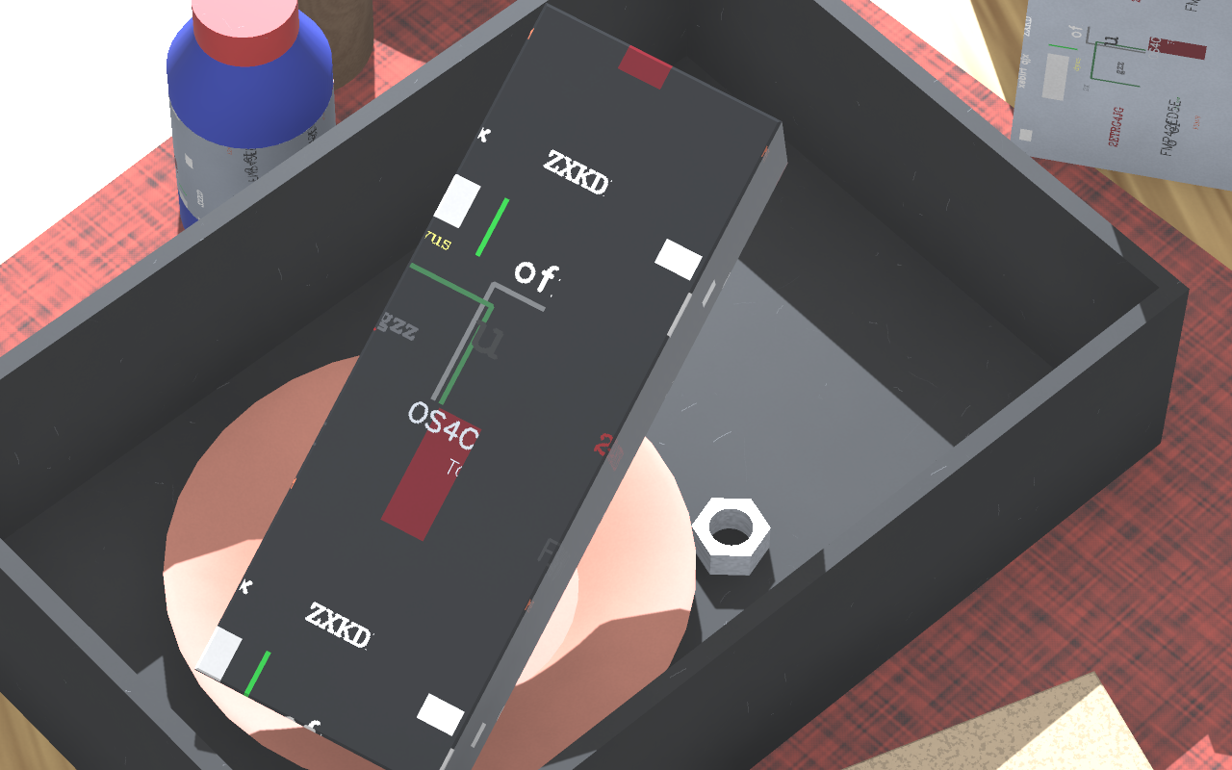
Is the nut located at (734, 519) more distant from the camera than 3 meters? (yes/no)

No

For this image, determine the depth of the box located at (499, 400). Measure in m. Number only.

1.26

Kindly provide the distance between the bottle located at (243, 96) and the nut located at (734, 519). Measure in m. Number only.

0.18

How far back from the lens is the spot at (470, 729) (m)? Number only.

1.27

